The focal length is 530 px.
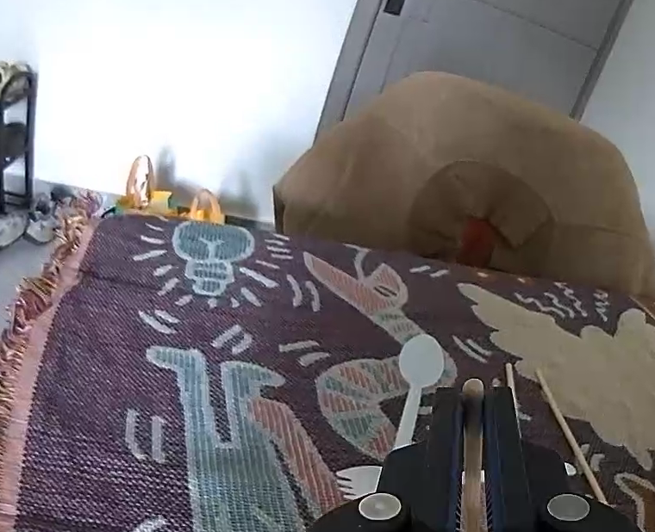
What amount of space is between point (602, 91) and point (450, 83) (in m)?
1.181

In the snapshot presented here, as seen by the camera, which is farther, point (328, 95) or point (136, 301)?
point (328, 95)

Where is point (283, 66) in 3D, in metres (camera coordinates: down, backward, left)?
(-0.623, -1.606, 0.162)

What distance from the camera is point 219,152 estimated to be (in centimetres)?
175.1

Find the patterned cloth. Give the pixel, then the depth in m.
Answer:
[119, 442], 0.289 m

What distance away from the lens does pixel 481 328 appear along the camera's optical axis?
1.578ft

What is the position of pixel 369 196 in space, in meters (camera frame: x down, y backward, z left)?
(-0.096, -0.733, -0.057)

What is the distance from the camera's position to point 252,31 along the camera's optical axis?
1536mm

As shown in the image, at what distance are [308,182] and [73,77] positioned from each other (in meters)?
1.285

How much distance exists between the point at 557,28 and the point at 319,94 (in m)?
0.837

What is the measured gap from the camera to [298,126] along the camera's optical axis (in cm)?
172.0

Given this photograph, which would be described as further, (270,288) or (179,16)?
(179,16)

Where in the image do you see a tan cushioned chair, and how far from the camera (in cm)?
[475, 182], 74.5 cm

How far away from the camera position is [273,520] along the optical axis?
0.893 feet

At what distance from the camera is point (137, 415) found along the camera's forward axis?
0.313m

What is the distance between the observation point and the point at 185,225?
511mm

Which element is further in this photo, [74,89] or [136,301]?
[74,89]

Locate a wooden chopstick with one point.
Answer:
(471, 467)

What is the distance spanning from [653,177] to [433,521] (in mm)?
1543

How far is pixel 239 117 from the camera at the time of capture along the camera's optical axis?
5.545 feet
